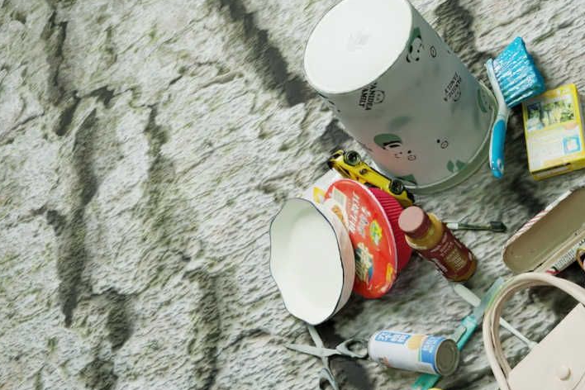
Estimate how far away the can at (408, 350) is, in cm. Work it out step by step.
Edge pixels: (367, 345), (459, 359)
True size across the line of sight ≈ 13.5 cm
Size in pixels = √((459 - 367)² + (359 - 345)²) = 93 px
Focal length ≈ 760 px
Distance = focal length × true size / size in pixels = 760 × 13.5 / 93 = 110.3 cm
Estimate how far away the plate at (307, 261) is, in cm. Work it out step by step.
Edge pixels: (310, 200), (313, 325)
True size across the line of sight ≈ 20.1 cm
Size in pixels = √((313 - 310)² + (325 - 200)²) = 125 px
Distance = focal length × true size / size in pixels = 760 × 20.1 / 125 = 122.2 cm
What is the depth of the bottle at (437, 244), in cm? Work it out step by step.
Edge pixels: (401, 213), (472, 275)
True size across the line of sight ≈ 13.7 cm
Size in pixels = √((472 - 401)² + (275 - 213)²) = 94 px
Distance = focal length × true size / size in pixels = 760 × 13.7 / 94 = 110.8 cm
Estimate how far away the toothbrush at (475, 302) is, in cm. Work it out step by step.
Edge pixels: (454, 284), (533, 347)
True size across the line of sight ≈ 14.5 cm
Size in pixels = √((533 - 454)² + (347 - 284)²) = 101 px
Distance = focal length × true size / size in pixels = 760 × 14.5 / 101 = 109.1 cm
